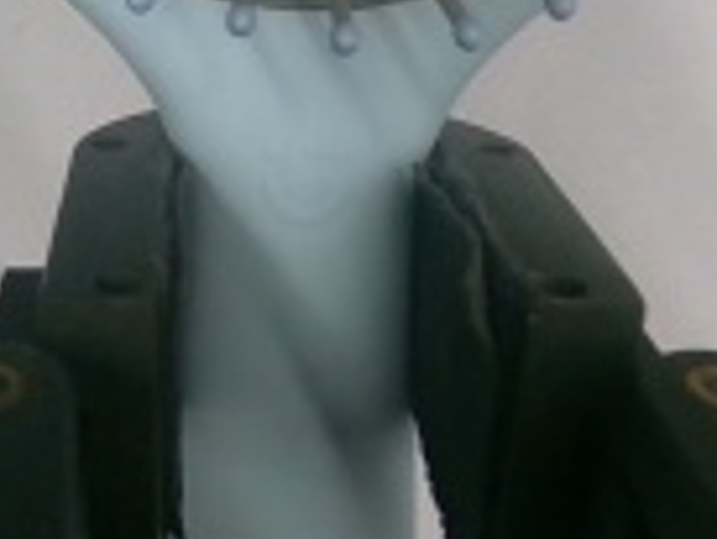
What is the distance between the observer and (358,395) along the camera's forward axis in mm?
94

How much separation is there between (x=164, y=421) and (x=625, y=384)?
0.031 metres

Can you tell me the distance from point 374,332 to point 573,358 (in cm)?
2.1

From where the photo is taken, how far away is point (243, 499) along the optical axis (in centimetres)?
9.4

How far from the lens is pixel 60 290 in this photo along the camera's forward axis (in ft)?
0.242

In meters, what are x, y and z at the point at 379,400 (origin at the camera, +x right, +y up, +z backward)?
(0.001, -0.010, -0.094)

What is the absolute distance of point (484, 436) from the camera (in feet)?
0.268

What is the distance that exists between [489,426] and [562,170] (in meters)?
0.111

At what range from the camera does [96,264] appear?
7.7 cm

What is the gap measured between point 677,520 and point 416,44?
4.2 cm

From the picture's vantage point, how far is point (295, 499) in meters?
0.093

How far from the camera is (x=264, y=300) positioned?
9.3 cm

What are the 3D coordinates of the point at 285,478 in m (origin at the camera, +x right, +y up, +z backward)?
(-0.006, -0.017, -0.093)

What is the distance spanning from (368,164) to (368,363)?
0.053 feet

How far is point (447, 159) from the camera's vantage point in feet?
0.316

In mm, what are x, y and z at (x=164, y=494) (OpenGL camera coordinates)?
(-14, -16, -81)

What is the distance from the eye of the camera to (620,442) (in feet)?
0.255
